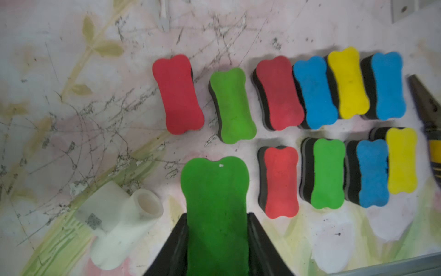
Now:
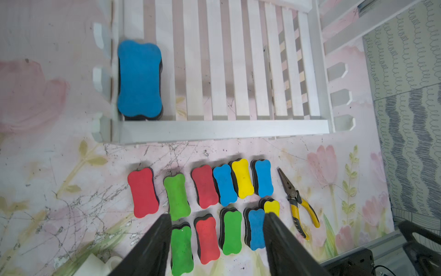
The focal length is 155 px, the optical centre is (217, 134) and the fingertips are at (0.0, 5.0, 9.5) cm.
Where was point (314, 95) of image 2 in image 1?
out of view
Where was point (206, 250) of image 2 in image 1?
[277, 198]
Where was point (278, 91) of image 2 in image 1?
out of view
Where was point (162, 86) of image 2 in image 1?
out of view
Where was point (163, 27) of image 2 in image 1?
out of view
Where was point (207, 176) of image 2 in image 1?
[284, 76]
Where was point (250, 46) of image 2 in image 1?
out of view
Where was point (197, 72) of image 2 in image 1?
out of view
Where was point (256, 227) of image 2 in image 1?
[372, 170]
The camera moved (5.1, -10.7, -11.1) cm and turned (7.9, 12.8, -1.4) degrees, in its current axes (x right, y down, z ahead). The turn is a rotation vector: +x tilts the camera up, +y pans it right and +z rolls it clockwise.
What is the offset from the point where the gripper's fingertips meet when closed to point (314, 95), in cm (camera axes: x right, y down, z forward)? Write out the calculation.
Same point in image 1: out of view, so can't triangulate
Depth ≈ 24.4 cm
Right of the camera ≈ 15.3 cm
Down from the camera ≈ -5.8 cm
From the fingertips = (right, down, depth) - fingertips = (15.3, -5.8, 24.4) - (0.0, 5.0, 9.5) = (15.3, -10.8, 14.9) cm
Would the fingertips close on that exact spot? no
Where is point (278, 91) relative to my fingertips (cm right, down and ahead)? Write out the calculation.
Same point in image 1: out of view, so can't triangulate
Depth ≈ 22.0 cm
Right of the camera ≈ 8.7 cm
Down from the camera ≈ -5.7 cm
From the fingertips = (right, down, depth) - fingertips = (8.7, -5.7, 22.0) - (0.0, 5.0, 9.5) = (8.7, -10.7, 12.5) cm
Would the fingertips close on that exact spot? no
